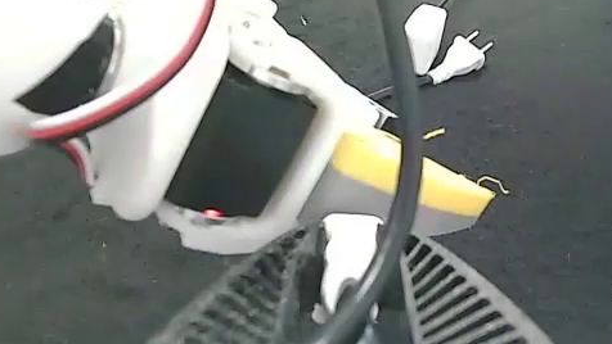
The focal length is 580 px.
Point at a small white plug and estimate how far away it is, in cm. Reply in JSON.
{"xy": [464, 58], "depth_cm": 37.8}
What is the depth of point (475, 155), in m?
0.315
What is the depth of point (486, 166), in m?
0.310
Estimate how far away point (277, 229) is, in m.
0.133
